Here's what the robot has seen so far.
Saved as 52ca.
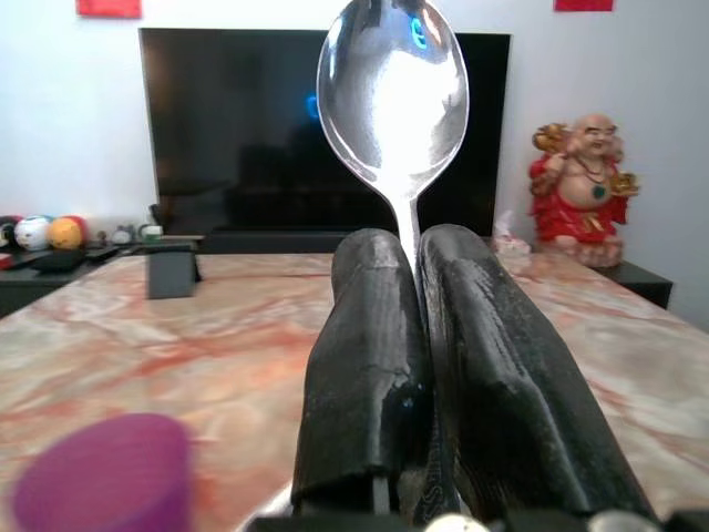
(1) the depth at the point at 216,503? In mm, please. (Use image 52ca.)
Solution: 288 millimetres
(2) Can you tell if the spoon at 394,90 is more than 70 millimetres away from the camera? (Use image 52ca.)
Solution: yes
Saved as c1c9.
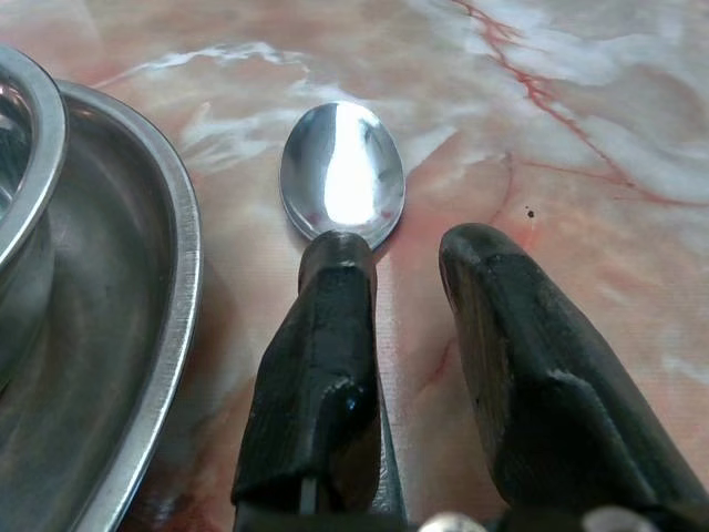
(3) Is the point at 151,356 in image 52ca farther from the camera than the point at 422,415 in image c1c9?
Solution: yes
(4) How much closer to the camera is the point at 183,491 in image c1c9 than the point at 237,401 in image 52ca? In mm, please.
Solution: 303 millimetres
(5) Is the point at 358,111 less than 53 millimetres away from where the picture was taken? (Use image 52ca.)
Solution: no
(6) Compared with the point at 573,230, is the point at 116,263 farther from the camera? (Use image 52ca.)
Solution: no
